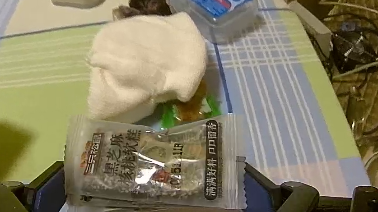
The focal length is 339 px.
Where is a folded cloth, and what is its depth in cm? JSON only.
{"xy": [148, 63], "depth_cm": 23.6}
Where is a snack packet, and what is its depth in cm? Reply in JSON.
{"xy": [152, 162], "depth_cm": 13.1}
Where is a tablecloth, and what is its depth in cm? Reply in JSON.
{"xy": [8, 63], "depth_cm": 32.0}
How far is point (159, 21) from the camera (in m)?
0.26
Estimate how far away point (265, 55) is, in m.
0.29
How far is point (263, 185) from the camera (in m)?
0.11
